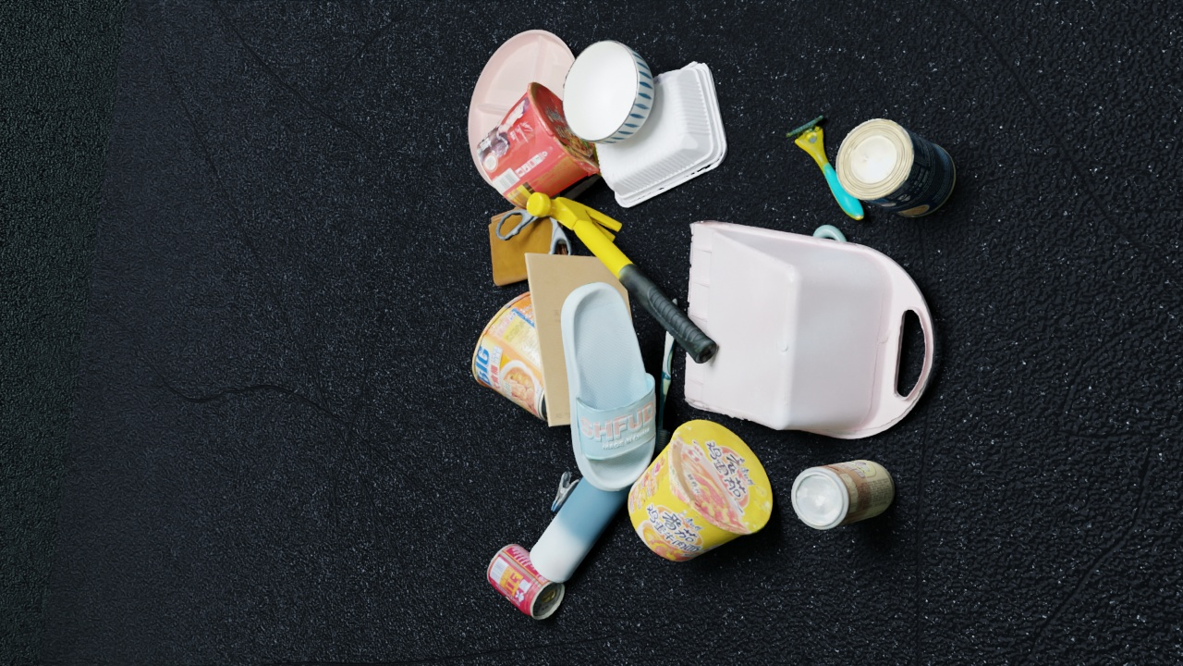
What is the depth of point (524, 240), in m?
1.188
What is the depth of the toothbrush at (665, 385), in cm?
104.2
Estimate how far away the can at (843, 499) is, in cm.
83.3
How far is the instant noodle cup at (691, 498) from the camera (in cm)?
94.8
